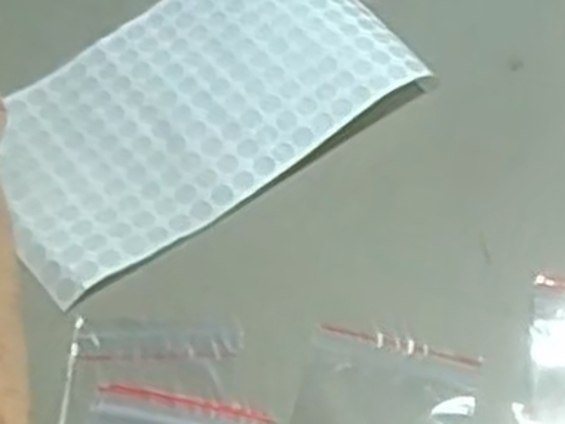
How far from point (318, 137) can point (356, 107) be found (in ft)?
0.08

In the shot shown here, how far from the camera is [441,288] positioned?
0.43 meters

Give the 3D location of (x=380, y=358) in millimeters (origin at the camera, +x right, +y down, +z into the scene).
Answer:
(40, 59, 403)

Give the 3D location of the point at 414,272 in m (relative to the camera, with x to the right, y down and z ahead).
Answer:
(0.057, 0.026, 0.432)

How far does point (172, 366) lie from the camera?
0.41 m

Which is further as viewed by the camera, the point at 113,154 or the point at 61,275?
the point at 113,154

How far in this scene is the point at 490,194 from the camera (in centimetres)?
45.8

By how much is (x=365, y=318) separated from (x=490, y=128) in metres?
0.13

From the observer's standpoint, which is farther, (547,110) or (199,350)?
(547,110)

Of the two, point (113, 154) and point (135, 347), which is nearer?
point (135, 347)

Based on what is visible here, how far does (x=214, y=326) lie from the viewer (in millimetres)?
417

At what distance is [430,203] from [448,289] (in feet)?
0.15

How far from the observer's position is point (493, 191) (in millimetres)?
459

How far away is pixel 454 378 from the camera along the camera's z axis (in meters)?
0.40

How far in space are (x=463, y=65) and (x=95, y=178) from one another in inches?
7.57

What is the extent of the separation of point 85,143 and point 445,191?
171 millimetres

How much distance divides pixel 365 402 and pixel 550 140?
17.0 centimetres

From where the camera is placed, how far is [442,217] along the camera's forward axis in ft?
1.48

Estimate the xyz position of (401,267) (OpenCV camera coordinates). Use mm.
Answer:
(52, 24, 433)

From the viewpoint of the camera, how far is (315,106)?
1.539ft

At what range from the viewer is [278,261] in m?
0.43
